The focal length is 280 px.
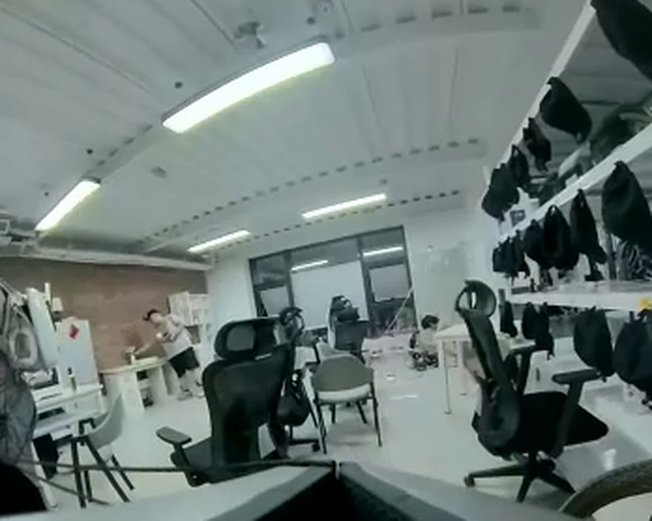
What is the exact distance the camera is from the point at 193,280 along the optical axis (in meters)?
5.603

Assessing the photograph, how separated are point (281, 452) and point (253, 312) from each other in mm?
3781

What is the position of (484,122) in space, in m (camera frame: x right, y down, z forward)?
(1.681, -1.580, 2.807)

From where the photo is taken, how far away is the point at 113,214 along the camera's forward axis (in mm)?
3514

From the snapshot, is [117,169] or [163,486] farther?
[117,169]

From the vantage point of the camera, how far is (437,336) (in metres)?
2.299

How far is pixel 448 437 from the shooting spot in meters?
1.735

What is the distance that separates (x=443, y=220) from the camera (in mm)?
4558

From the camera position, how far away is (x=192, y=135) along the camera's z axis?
252.3 cm

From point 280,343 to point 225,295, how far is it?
3904 mm

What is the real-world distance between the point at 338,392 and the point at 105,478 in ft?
7.056

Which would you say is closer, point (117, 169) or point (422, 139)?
point (117, 169)

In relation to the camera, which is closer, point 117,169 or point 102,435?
point 102,435

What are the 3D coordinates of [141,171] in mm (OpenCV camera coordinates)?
(-1971, -1030, 2817)

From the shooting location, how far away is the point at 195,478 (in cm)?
102.2

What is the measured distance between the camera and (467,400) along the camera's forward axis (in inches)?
93.63

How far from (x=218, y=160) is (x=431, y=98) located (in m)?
2.221

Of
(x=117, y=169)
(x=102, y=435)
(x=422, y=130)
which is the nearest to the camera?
(x=102, y=435)

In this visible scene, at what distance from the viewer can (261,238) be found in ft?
16.146

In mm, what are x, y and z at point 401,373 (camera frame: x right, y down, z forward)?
(1119, 1636, 3792)

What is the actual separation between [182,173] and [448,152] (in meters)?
3.140

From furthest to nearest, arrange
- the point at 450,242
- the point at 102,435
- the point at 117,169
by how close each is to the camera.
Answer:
1. the point at 450,242
2. the point at 117,169
3. the point at 102,435

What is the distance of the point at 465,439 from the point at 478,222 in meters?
3.702
